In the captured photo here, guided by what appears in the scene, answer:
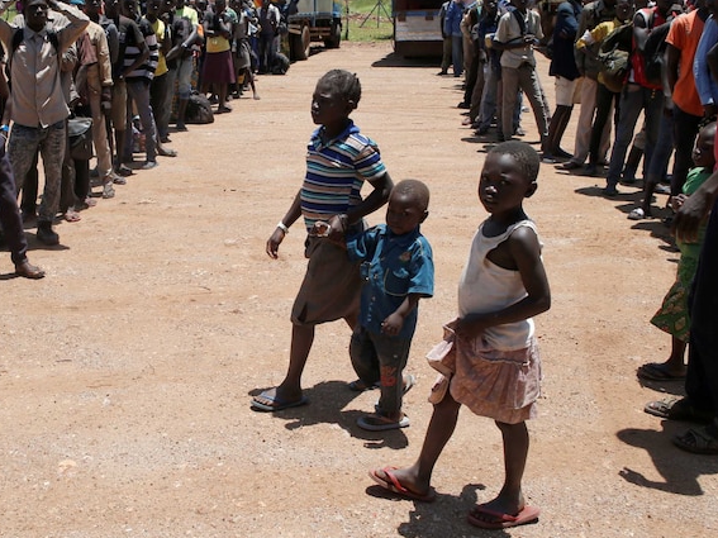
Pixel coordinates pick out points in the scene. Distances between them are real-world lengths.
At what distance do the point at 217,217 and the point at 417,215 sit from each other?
431 centimetres

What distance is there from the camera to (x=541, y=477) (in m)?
3.59

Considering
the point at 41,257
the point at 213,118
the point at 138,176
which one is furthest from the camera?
the point at 213,118

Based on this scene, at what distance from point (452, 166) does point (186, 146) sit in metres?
3.39

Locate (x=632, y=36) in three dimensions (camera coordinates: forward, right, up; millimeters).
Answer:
(8146, 2416, 2067)

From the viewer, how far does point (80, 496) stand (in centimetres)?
335

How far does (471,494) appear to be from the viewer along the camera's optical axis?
136 inches

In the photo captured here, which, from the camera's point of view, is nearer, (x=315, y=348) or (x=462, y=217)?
(x=315, y=348)

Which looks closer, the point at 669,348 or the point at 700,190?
the point at 700,190

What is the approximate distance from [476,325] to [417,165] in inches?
275

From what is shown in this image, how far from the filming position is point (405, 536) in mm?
3180

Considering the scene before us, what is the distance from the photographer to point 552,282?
604cm

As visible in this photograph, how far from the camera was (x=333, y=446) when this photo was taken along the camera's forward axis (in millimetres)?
3789

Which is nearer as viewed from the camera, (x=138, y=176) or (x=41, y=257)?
(x=41, y=257)

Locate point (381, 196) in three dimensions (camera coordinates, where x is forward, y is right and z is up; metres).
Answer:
(3.77, 0.09, 0.30)

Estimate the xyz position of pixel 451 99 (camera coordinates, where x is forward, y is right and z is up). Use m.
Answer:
(15.64, 1.59, 2.93)

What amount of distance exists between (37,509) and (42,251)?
361cm

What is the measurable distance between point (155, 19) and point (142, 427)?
21.9 ft

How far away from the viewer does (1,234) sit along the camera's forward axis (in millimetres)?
6630

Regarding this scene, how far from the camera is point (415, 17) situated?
21.4 meters

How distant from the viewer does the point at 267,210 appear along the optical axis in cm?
778

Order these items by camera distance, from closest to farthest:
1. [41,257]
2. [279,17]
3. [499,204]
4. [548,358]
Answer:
[499,204]
[548,358]
[41,257]
[279,17]

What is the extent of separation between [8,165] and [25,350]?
1.58m
